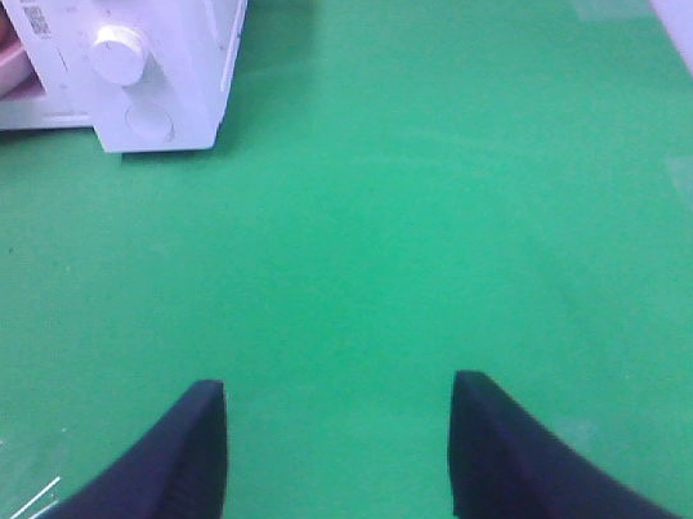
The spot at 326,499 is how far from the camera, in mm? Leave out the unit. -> 367
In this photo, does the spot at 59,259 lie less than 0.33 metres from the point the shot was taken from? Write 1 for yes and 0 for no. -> 0
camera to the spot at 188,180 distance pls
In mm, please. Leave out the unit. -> 529
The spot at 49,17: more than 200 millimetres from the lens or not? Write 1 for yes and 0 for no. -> 1
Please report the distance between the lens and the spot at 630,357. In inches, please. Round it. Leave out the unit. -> 16
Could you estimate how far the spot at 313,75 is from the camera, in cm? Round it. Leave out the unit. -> 62
